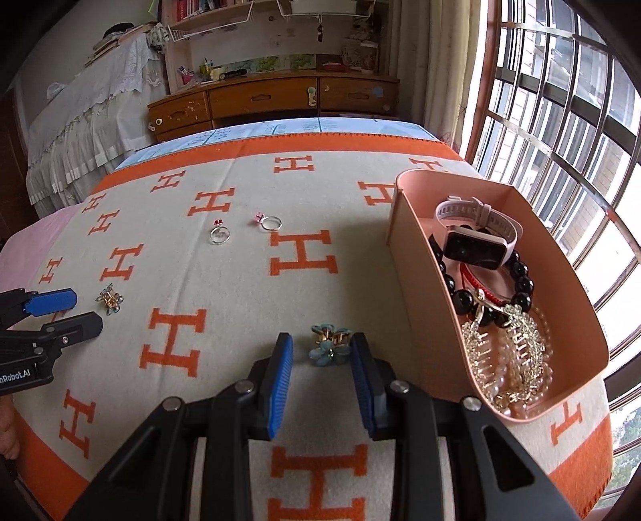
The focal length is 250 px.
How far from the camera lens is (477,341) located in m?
0.10

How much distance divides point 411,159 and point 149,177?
385mm

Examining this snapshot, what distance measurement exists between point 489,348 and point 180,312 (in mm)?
198

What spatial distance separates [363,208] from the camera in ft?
0.69

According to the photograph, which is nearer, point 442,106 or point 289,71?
point 442,106

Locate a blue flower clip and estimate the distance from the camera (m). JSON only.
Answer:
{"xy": [329, 346], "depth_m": 0.122}

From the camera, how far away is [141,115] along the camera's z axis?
803 mm

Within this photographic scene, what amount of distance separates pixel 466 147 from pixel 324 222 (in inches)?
27.50

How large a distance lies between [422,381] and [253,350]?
93 mm

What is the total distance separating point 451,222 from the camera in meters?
0.19

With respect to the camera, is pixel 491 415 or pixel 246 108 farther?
pixel 246 108

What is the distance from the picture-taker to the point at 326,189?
231 millimetres

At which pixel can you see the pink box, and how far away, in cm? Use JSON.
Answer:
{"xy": [409, 257], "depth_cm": 13.6}

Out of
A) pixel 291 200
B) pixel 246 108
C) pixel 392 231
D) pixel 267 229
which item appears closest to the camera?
pixel 392 231

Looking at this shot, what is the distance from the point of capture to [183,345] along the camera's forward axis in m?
0.13

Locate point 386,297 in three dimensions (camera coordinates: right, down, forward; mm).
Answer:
(41, 14, 151)

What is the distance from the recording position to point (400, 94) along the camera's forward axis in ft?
2.71

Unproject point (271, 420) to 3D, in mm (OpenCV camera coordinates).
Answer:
(-16, 45, 66)

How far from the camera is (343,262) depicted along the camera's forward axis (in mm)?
170
